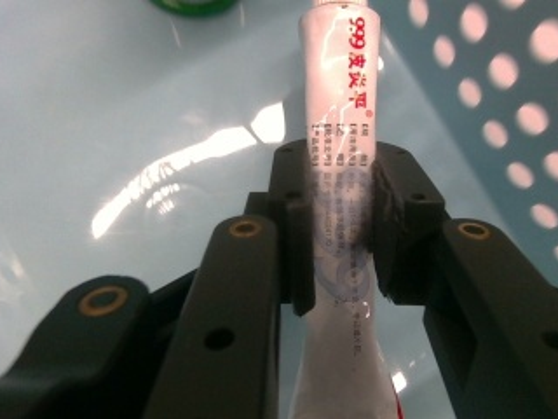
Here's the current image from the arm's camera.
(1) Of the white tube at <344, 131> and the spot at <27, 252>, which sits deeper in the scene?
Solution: The farther one is the spot at <27, 252>.
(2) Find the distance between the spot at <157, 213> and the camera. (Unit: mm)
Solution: The depth is 127 mm.
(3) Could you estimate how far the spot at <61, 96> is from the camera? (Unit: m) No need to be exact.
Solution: The depth is 0.13 m.
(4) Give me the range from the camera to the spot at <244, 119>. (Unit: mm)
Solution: The spot at <244, 119> sits about 130 mm away.
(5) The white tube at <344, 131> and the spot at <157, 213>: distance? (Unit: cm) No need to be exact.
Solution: 7 cm
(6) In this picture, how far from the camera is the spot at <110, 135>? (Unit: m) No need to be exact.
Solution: I'd say 0.13 m.
